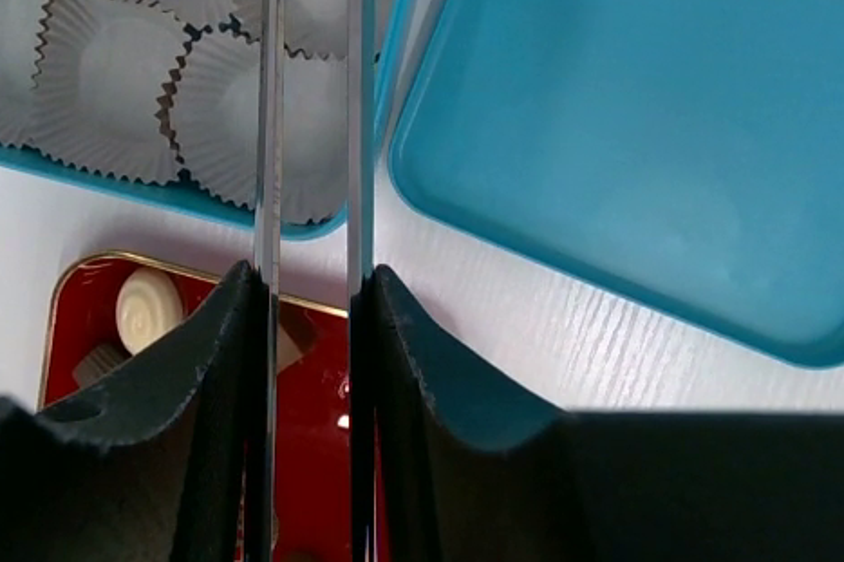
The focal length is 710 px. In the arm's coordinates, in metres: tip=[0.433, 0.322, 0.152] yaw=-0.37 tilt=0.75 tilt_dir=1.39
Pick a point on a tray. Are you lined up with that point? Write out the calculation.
Tray: pixel (655, 107)
Spot straight below the gripper: (377, 193)
Gap right in the picture ≈ 0.100 m
Gap up in the picture ≈ 0.036 m
Picture right, in the arm's axes = (cos(yaw), sin(yaw)) = (cos(-0.37), sin(-0.37)) = (0.932, -0.362)
Picture up, in the arm's axes = (-sin(yaw), cos(yaw)) = (0.362, 0.932)
Move = gap right × picture right + gap up × picture up = 0.100 × (0.932, -0.362) + 0.036 × (0.362, 0.932) = (0.106, -0.003) m
New position = tip + move = (0.433, 0.322) + (0.106, -0.003) = (0.539, 0.319) m
Length of the move = √(0.106² + (-0.003)²) = 0.106 m
Lined up (within 0.02 m)? 0.106 ≥ 0.02, so no
